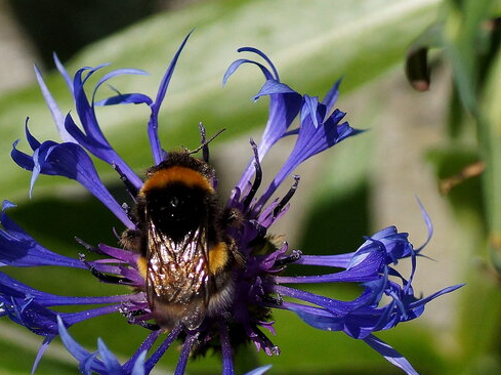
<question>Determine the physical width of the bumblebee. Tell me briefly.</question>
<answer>To fit around the bumblebee, the fingers should spread 0.010 meters.</answer>
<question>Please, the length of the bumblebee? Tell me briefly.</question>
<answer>The longest visible dimension of the bumblebee is 0.016 meters.</answer>
